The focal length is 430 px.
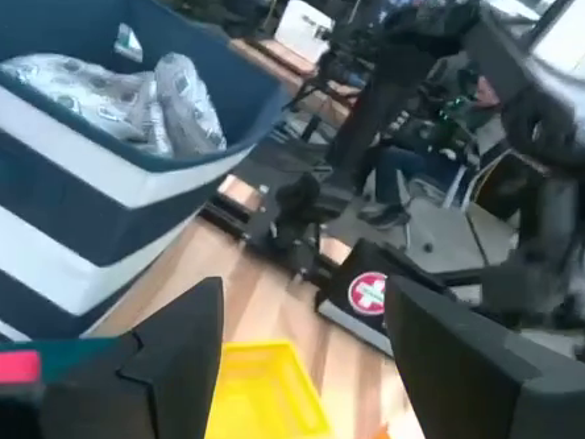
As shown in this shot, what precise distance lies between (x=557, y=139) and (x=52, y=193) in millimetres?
397

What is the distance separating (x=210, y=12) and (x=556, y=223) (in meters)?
4.301

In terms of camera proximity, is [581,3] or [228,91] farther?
[581,3]

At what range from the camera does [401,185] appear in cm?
325.1

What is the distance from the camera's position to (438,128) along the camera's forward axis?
6.876 feet

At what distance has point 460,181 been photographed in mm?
3012

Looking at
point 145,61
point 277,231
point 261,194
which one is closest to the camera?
point 145,61

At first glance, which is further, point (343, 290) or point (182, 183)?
point (343, 290)

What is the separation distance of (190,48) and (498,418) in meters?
0.600

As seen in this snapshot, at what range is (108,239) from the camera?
0.292 m

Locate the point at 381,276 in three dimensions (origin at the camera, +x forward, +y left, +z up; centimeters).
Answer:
(62.5, -12.7, -8.2)

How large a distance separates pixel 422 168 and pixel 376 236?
23.53 inches

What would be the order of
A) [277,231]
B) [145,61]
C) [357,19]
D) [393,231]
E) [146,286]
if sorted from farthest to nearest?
[393,231] > [357,19] > [277,231] > [145,61] > [146,286]

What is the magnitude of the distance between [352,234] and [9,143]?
2783mm

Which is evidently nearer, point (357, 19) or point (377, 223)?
point (357, 19)

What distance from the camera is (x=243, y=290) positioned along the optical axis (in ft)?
2.031

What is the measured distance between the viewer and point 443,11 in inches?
19.60

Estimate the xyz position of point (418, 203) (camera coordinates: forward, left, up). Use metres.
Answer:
(3.836, -1.106, 0.140)

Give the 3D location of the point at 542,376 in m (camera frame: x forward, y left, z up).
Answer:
(0.061, -0.035, -0.022)

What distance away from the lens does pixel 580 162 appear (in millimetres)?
358

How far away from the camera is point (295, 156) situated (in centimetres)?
304.9

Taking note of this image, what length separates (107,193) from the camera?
0.892 feet

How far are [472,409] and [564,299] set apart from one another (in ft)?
1.075
